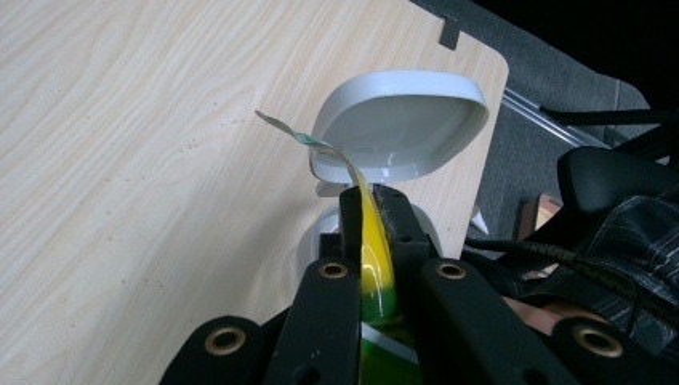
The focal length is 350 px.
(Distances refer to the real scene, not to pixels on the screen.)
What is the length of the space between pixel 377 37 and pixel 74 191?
0.319m

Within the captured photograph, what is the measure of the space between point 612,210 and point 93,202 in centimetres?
39.8

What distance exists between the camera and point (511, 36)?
1490 mm

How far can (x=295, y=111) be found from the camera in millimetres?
323

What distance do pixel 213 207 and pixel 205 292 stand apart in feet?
0.211

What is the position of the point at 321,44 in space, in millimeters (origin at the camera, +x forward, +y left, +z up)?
(360, 20, 154)

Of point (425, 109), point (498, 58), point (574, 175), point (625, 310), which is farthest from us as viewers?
point (498, 58)

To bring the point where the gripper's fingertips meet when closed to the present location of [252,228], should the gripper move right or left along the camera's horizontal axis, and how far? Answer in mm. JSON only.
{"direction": "left", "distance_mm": 79}

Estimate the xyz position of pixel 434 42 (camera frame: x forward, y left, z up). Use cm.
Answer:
(40.6, -11.1, 17.6)

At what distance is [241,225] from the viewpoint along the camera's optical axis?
0.273 meters

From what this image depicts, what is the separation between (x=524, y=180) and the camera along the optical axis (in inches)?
48.34

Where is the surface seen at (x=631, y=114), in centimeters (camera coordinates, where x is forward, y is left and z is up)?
(121.2, -102.6, 27.4)

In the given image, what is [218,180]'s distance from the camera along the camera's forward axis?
281 mm

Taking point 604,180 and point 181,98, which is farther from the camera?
point 604,180

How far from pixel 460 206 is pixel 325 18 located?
24.3cm

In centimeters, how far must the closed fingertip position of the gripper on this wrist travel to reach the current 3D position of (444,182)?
24.3

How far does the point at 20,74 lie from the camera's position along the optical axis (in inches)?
10.65

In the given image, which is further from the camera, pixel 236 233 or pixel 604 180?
pixel 604 180

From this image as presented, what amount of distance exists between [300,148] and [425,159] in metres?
0.148

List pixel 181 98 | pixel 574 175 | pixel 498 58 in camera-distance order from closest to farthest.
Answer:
pixel 181 98, pixel 574 175, pixel 498 58

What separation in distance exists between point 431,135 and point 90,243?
0.786 feet

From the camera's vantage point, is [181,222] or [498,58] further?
[498,58]

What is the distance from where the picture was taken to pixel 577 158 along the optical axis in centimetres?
36.7

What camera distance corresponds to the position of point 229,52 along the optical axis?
32.8 centimetres

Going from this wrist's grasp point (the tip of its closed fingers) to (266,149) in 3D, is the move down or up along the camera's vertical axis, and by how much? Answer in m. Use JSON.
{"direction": "up", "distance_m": 0.044}

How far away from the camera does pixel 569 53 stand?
127.7cm

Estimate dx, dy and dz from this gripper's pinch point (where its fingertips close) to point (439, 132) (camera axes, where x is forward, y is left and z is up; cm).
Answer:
(5.7, -3.9, 3.7)
